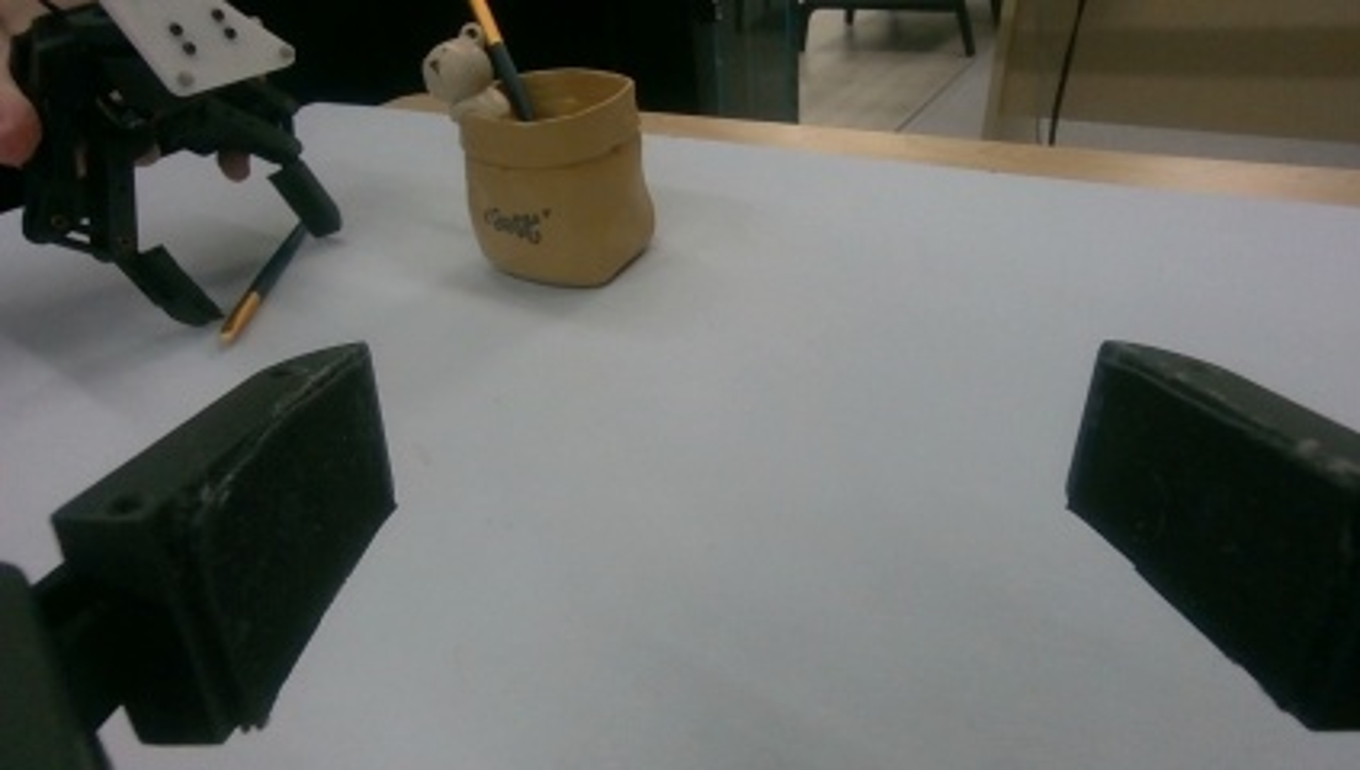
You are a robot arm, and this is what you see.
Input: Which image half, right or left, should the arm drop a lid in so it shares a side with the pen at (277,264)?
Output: left
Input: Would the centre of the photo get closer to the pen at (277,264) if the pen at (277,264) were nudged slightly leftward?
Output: no
